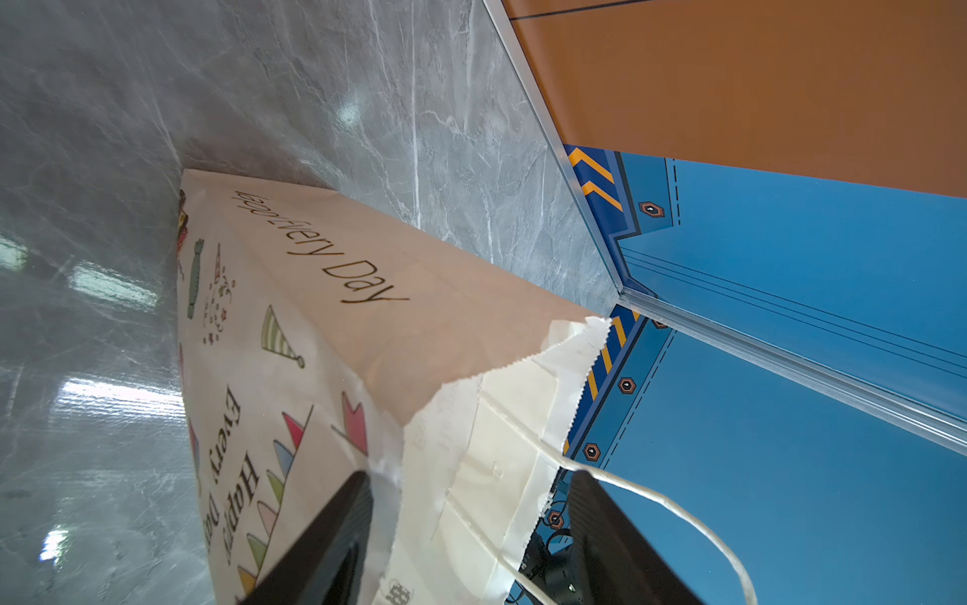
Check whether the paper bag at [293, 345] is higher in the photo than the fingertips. yes
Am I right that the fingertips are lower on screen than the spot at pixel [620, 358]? yes
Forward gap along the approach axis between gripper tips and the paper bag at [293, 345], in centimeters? about 3.5 centimeters
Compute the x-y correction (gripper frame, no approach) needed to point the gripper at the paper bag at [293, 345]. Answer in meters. 0.062 meters to the left, 0.022 meters up
